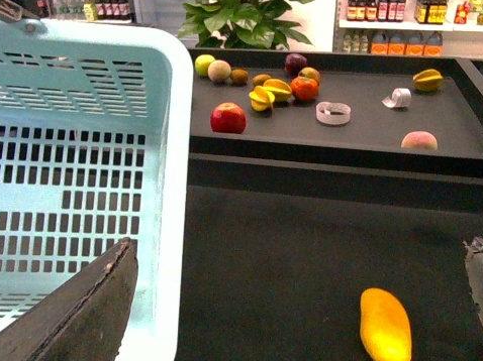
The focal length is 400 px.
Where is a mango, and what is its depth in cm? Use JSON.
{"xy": [385, 327], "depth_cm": 51.4}
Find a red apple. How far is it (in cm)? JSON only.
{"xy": [229, 118], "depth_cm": 104.4}
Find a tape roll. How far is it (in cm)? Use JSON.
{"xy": [334, 114], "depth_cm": 114.9}
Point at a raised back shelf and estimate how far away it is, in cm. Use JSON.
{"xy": [360, 125], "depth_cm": 112.1}
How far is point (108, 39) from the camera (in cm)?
29.0
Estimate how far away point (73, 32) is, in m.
0.285
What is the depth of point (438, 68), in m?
1.429
